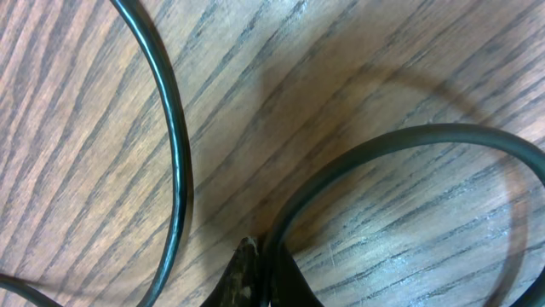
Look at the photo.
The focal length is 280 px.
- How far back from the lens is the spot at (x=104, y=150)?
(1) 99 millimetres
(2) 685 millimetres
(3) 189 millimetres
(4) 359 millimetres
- 1
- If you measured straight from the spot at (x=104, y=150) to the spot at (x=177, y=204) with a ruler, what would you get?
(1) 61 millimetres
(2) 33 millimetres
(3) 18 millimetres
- 2
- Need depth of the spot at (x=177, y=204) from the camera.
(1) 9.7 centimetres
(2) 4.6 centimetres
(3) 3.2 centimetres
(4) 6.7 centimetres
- 1
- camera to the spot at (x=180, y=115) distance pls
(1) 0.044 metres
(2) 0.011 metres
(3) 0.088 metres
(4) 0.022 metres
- 3
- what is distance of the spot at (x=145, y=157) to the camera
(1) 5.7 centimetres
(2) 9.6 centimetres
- 2
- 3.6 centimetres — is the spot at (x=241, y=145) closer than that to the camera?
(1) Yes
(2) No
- 2
